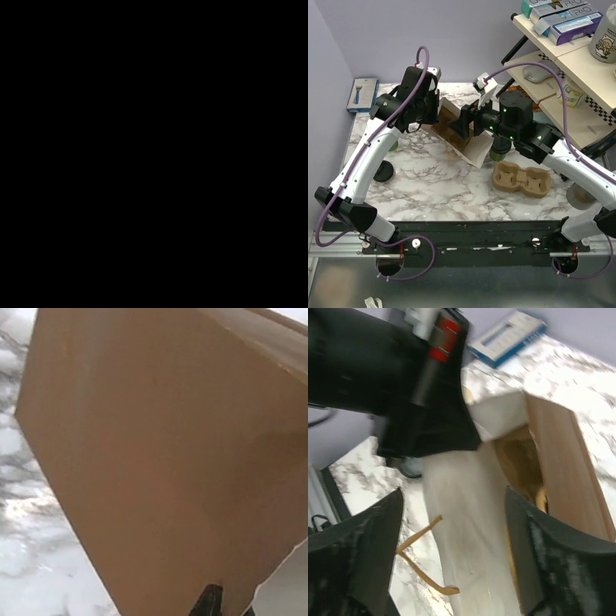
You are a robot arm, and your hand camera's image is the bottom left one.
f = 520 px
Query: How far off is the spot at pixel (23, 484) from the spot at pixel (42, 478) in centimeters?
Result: 1.6cm.
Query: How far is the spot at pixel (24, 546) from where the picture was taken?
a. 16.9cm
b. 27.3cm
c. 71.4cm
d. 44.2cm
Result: d
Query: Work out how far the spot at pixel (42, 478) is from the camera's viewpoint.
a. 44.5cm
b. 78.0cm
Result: a
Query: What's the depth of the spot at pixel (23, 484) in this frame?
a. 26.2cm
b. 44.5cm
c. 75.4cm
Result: b
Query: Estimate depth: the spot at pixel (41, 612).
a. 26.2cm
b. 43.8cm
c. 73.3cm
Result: b
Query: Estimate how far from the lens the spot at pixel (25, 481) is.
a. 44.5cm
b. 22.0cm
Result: a
